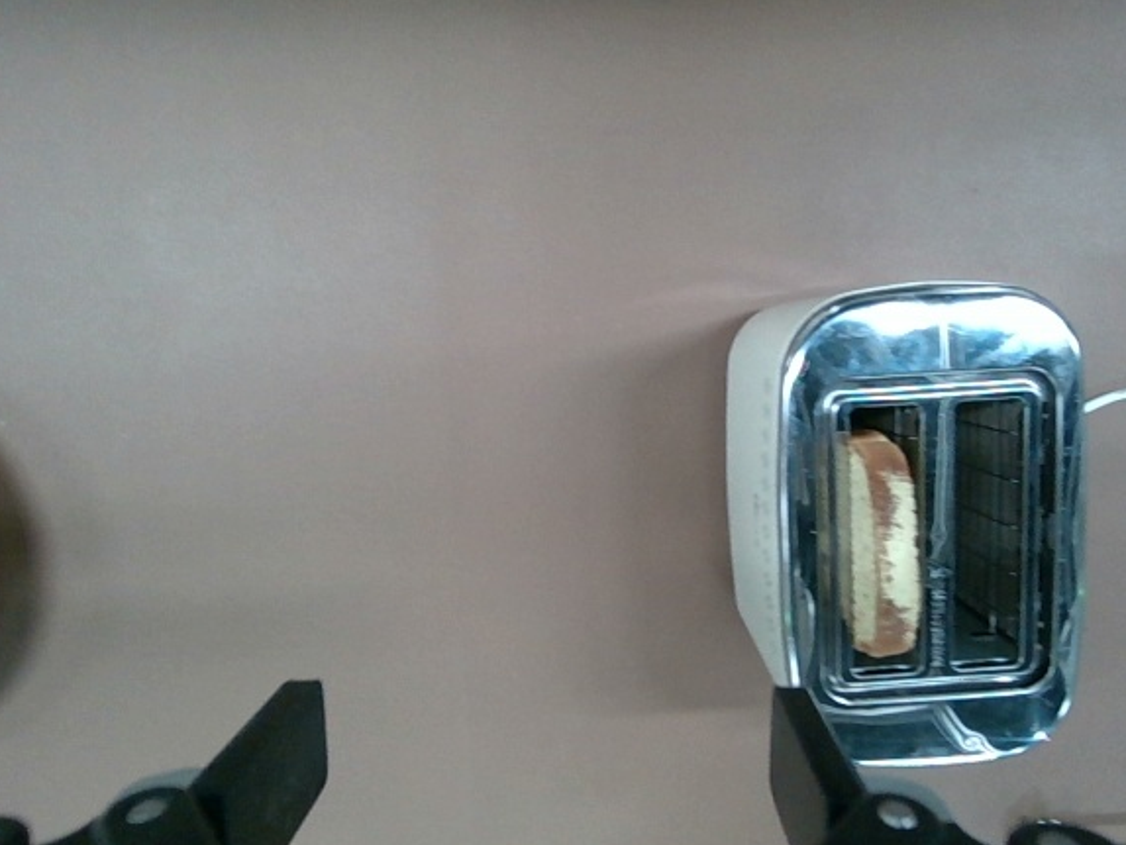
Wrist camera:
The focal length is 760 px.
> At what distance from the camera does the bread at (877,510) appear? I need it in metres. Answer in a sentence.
The depth of the bread at (877,510) is 0.346 metres.
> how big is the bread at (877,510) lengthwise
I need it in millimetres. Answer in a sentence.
Based on the photo, the length of the bread at (877,510) is estimated at 109 millimetres.
